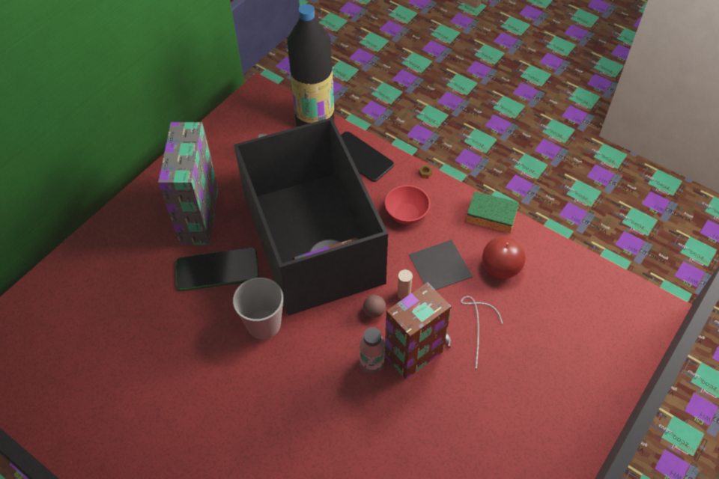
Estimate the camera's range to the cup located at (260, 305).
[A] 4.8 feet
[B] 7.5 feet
A

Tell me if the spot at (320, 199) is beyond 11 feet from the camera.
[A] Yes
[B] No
B

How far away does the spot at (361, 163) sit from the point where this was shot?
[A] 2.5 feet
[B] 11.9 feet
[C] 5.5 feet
C

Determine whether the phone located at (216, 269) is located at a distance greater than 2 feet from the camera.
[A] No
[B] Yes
B

